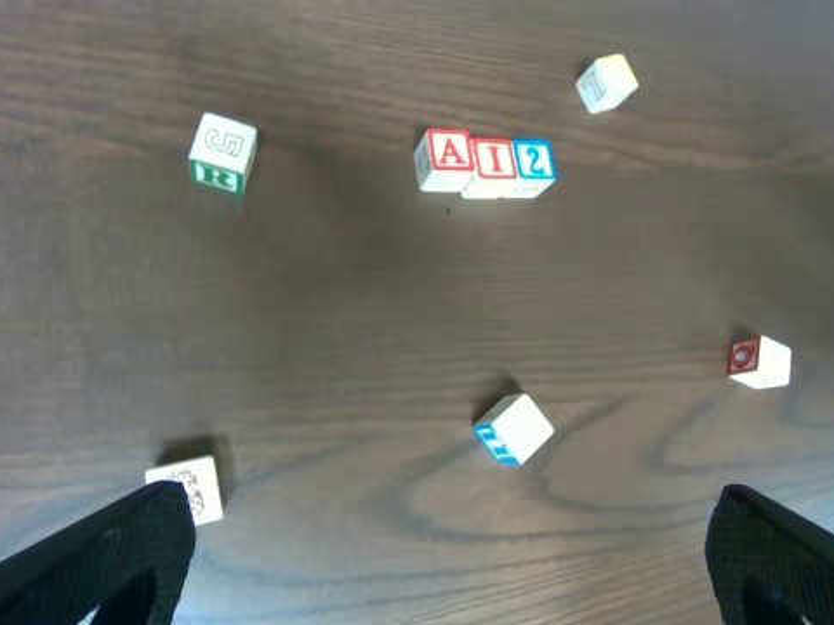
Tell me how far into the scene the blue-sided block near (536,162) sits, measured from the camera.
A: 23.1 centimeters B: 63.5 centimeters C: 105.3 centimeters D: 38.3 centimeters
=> D
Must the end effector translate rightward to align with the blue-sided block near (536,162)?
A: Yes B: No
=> A
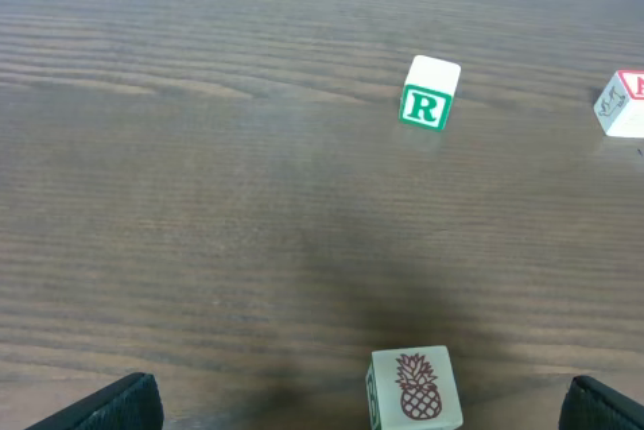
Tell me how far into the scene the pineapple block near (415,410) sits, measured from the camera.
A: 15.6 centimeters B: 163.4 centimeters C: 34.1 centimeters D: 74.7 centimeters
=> A
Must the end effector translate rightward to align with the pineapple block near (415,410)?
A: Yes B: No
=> A
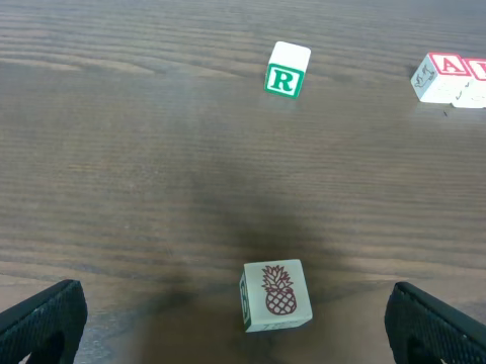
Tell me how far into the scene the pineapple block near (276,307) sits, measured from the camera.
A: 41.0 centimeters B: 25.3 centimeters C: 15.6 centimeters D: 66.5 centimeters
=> C
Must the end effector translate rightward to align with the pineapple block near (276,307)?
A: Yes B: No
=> A
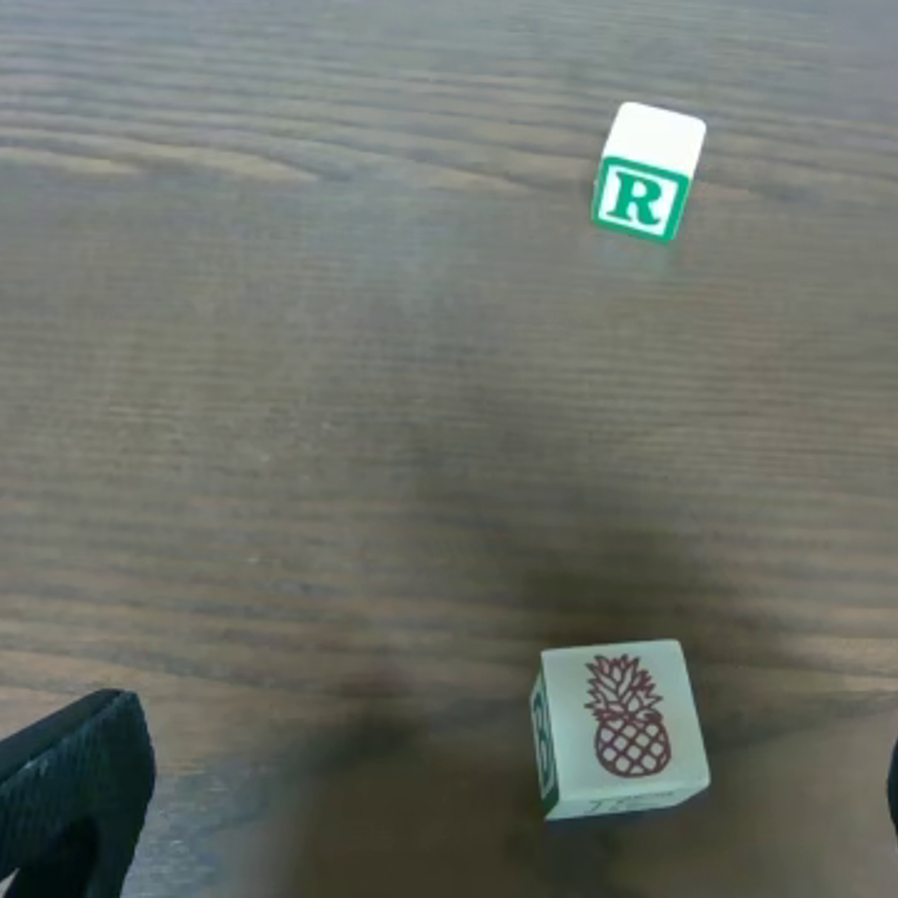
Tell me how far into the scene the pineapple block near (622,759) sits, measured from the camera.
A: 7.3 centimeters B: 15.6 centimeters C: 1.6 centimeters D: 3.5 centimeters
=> B
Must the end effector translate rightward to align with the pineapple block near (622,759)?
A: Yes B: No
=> A
